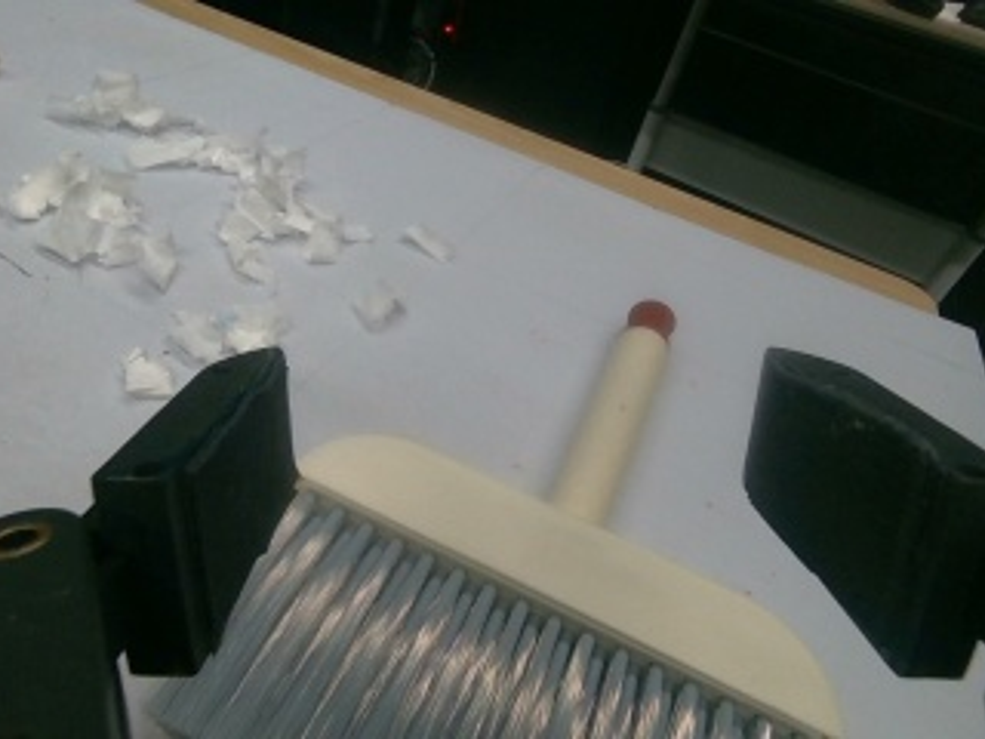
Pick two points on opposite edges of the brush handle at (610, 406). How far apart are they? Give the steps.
True size ≈ 2.2 cm
Edge pixels: (591, 399), (642, 419)
Size in the image = sqrt((642 - 591)^2 + (419 - 399)^2) = 55 px
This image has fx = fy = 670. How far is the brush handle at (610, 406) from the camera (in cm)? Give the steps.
Depth = focal length * true size / size in the image = 670 * 2.2 / 55 = 26.8 cm
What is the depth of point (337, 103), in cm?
45.7
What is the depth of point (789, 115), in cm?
149.8
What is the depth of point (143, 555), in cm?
6.7
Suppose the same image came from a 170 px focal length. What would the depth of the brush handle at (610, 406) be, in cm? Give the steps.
Depth = focal length * true size / size in the image = 170 * 2.2 / 55 = 6.8 cm
